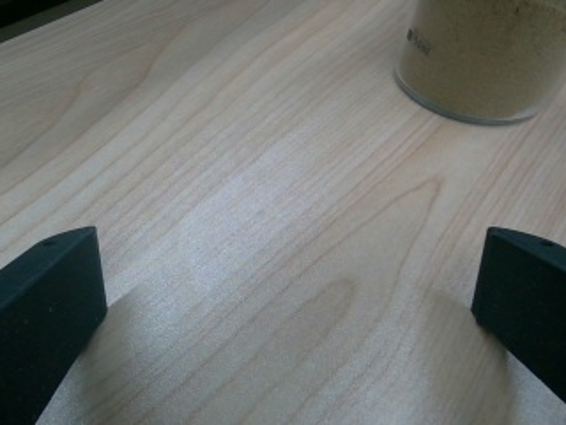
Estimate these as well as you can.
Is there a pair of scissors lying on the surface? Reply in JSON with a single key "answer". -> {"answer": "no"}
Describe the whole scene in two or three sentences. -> Two dark gripper fingers are held open over a pale surface with a wood-grain pattern. A clear container filled with a tan, powdery substance stands near the top right, partly cut off by the edge of the view. The area between the fingers is empty, with a soft sheen of light on it.
So which is further, the pale powder at (490, 54) or the spot at pixel (87, 66)? Use a full sentence. -> Checking the pale powder at (490, 54) against the spot at pixel (87, 66), the farther from the camera turns out to be the spot at pixel (87, 66).
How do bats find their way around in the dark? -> Many bats use echolocation, making high-pitched calls and listening for the echoes.
nearer the camera? the spot at pixel (529, 399) or the spot at pixel (480, 227)
Use a full sentence. -> Comparing the spot at pixel (529, 399) with the spot at pixel (480, 227), the nearer to the camera is the spot at pixel (529, 399).
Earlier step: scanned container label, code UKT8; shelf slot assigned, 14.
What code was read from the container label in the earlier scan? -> UKT8
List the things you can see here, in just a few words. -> Gripper fingers, wood-grain surface, container of tan powder
